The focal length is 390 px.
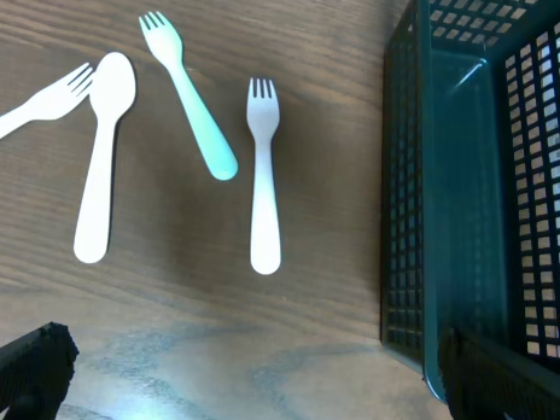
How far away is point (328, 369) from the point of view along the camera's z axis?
0.924 feet

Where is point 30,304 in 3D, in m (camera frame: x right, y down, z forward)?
(-0.169, 0.064, 0.253)

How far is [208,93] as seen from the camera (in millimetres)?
313

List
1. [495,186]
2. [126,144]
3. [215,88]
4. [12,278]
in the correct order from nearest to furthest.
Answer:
[12,278] → [126,144] → [215,88] → [495,186]

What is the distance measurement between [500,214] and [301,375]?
20.8cm

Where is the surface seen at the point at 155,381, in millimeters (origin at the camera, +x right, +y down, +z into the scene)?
(-84, 116, 258)

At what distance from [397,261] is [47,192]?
25.3cm

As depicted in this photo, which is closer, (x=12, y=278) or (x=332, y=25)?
(x=12, y=278)

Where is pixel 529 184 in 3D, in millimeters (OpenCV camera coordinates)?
(189, -20, 310)

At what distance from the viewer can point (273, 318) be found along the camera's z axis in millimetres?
282

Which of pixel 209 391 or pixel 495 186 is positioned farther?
pixel 495 186

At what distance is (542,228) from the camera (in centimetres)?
29.4

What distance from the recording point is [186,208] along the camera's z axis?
28.8 cm

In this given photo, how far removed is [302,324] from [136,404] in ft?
0.41

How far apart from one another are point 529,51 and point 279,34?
202 millimetres

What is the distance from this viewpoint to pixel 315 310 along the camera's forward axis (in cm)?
28.9

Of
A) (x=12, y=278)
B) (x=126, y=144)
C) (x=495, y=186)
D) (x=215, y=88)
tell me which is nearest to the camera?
(x=12, y=278)

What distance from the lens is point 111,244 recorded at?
0.27 meters

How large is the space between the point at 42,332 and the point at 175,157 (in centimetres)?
22.5

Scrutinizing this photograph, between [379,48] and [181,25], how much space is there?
17.4cm

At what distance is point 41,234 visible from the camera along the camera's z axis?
0.867 feet

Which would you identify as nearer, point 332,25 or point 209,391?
point 209,391

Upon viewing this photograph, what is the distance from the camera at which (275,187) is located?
30.5cm
